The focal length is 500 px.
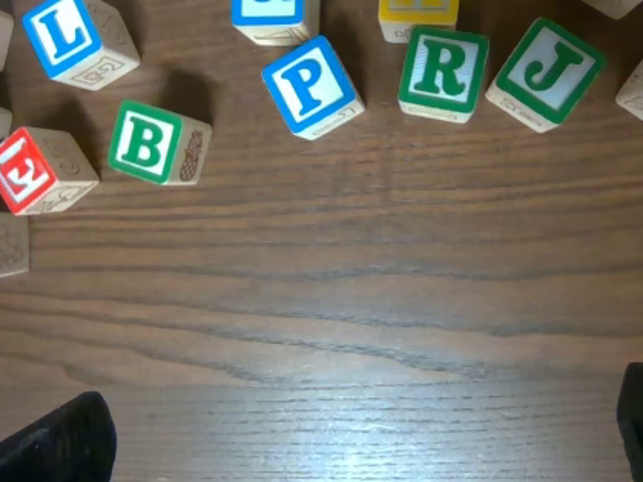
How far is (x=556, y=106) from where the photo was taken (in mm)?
179

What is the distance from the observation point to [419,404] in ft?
0.769

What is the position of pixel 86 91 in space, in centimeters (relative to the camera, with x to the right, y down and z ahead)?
(-11.6, -7.4, 25.2)

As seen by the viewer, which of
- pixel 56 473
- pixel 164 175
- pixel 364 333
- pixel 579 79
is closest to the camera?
pixel 56 473

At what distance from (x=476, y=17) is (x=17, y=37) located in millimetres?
225

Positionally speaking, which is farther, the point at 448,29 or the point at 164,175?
the point at 164,175

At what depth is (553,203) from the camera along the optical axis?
0.211 meters

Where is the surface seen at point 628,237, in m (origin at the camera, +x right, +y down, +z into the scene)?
(0.132, -0.002, 0.206)

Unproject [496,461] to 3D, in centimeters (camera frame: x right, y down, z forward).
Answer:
(8.3, 10.4, 23.0)

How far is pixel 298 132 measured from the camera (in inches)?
7.95

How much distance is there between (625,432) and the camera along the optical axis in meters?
0.090

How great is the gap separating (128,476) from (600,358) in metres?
0.248

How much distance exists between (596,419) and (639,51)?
16.1 centimetres

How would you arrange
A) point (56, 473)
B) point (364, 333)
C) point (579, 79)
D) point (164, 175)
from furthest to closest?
point (364, 333) → point (164, 175) → point (579, 79) → point (56, 473)

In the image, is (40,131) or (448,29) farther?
(40,131)

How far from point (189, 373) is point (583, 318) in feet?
0.630

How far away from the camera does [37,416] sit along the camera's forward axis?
0.924ft

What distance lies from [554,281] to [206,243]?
164mm

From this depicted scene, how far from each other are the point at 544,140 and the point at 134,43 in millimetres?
196

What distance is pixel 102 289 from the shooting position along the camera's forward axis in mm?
264

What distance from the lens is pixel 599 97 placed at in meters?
0.203

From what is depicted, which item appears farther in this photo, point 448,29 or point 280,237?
point 280,237

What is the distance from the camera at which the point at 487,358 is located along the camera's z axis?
22.5cm
